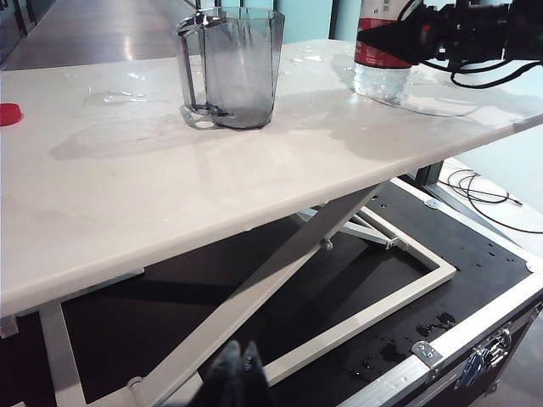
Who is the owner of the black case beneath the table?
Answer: The photo does not show who owns the black case.
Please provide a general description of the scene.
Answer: A pale table with folding metal legs has a wet surface and holds a translucent pitcher, a bottle and a small red object. A dark robotic gripper is positioned by the bottle. Beneath the table is a black case with metal edging and latches, also marked with drops of liquid.
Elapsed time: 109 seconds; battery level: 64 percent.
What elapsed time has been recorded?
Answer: The recorded elapsed time is 109 seconds.
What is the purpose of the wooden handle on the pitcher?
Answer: The handle is not wooden; it is translucent grey.
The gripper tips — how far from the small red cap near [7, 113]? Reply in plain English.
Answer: The Euclidean distance from the gripper fingertips to the small red cap near [7, 113] is 40.5 centimetres.
